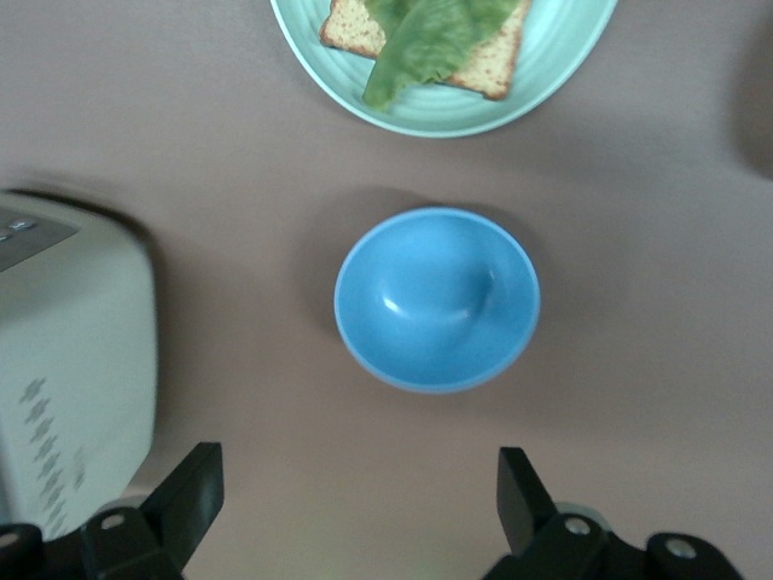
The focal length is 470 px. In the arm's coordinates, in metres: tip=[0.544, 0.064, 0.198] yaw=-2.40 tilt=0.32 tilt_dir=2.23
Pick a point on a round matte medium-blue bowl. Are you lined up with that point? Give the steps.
Round matte medium-blue bowl: pixel (439, 286)
Going straight down, the gripper lands at: (382, 271)
Gap right in the image ≈ 0.043 m
Gap up in the image ≈ -0.017 m
Image right, in the arm's axes = (cos(yaw), sin(yaw)) = (cos(-2.40), sin(-2.40)) = (-0.737, -0.675)
Image up, in the arm's axes = (-sin(yaw), cos(yaw)) = (0.675, -0.737)
Move = gap right · image right + gap up · image up = 0.043 · (-0.737, -0.675) + (-0.017) · (0.675, -0.737) = (-0.043, -0.016) m
Target = tip + move = (0.544, 0.064) + (-0.043, -0.016) = (0.501, 0.048) m
Distance to move = √((-0.043)² + (-0.016)²) = 0.046 m
Lined up (within 0.02 m)? 0.046 ≥ 0.02, so no
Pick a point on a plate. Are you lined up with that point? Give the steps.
Plate: pixel (562, 30)
Going straight down, the gripper lands at: (382, 271)
Gap right in the image ≈ 0.111 m
Gap up in the image ≈ 0.155 m
Image right, in the arm's axes = (cos(yaw), sin(yaw)) = (cos(-2.40), sin(-2.40)) = (-0.737, -0.675)
Image up, in the arm's axes = (-sin(yaw), cos(yaw)) = (0.675, -0.737)
Move = gap right · image right + gap up · image up = 0.111 · (-0.737, -0.675) + 0.155 · (0.675, -0.737) = (0.023, -0.189) m
Target = tip + move = (0.544, 0.064) + (0.023, -0.189) = (0.567, -0.125) m
Distance to move = √(0.023² + (-0.189)²) = 0.190 m
Lined up (within 0.02 m)? 0.190 ≥ 0.02, so no
